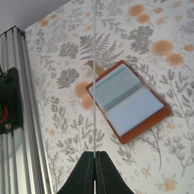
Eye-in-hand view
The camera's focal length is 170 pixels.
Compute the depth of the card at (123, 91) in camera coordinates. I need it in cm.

about 34.5 cm

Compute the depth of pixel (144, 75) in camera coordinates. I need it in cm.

about 36.0 cm

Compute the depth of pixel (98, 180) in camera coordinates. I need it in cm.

about 6.8 cm

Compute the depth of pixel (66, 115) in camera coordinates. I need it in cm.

about 38.5 cm

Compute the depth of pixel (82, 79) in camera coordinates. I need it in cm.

about 41.4 cm

